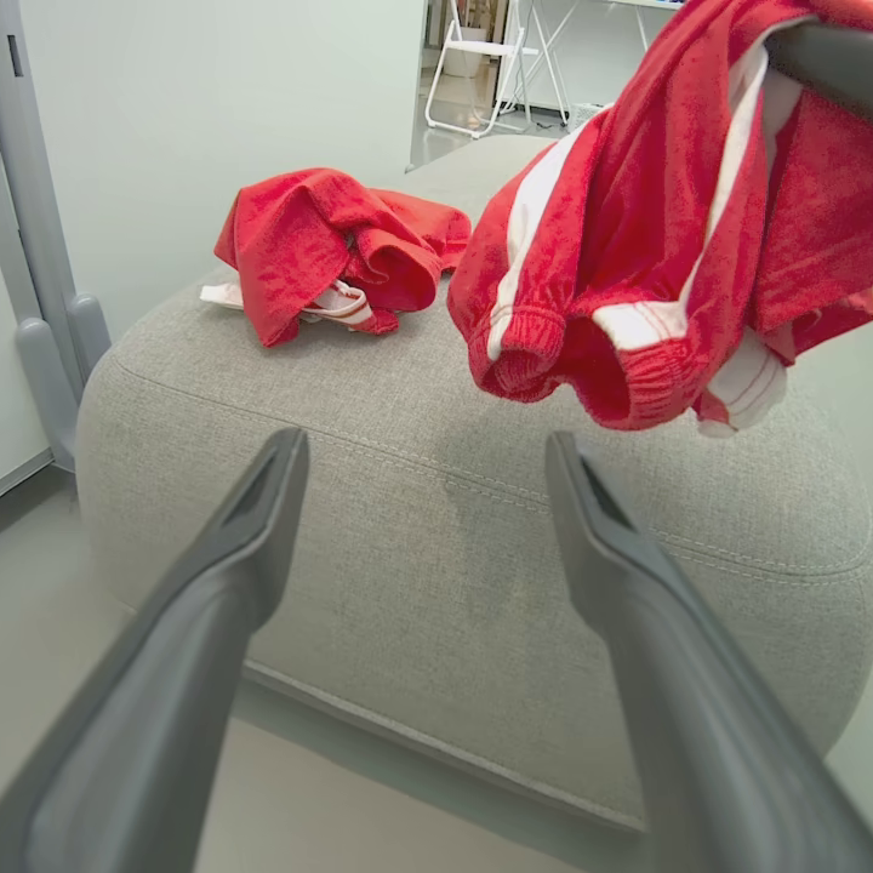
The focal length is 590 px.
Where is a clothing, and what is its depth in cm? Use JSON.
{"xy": [685, 246], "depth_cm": 20.9}
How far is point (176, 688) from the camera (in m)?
0.063
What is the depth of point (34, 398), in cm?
65.8
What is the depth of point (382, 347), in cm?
39.9
